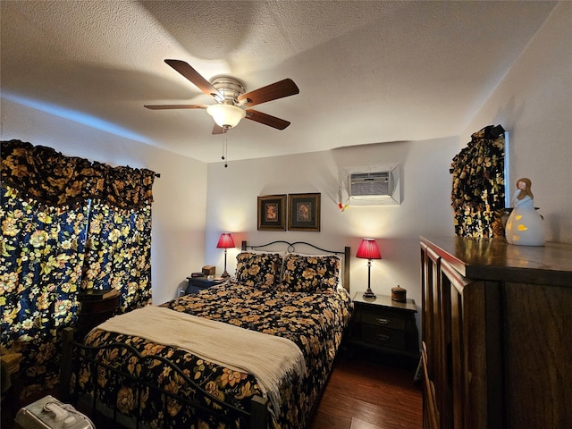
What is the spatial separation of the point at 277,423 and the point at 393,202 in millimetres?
2471

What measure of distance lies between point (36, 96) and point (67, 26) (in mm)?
1137

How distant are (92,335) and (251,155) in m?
2.69

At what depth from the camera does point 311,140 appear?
2.89m

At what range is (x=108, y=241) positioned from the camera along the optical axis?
263cm

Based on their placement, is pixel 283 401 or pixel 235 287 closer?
pixel 283 401

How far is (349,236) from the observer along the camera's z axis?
3.10 metres

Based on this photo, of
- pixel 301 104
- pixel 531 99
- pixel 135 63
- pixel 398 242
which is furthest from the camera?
pixel 398 242

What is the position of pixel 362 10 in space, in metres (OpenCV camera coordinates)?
(0.35, -0.94, 1.11)

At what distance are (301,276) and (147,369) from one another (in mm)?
1745

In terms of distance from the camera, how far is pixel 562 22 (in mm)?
1026

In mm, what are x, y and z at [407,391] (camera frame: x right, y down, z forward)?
(1105, 1599, 2168)

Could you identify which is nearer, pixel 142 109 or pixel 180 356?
pixel 180 356

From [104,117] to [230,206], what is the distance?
1976 mm

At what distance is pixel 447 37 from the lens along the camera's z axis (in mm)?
1244

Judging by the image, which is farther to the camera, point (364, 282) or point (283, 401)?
point (364, 282)

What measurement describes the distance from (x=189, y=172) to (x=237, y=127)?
1612 millimetres

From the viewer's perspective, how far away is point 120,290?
2727mm

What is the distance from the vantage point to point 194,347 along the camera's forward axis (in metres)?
1.44

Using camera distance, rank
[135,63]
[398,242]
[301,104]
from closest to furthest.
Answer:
[135,63]
[301,104]
[398,242]

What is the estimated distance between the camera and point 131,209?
9.36ft

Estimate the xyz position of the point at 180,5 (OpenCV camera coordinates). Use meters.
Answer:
(-0.48, -0.96, 1.10)

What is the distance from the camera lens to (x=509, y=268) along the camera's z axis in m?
0.42
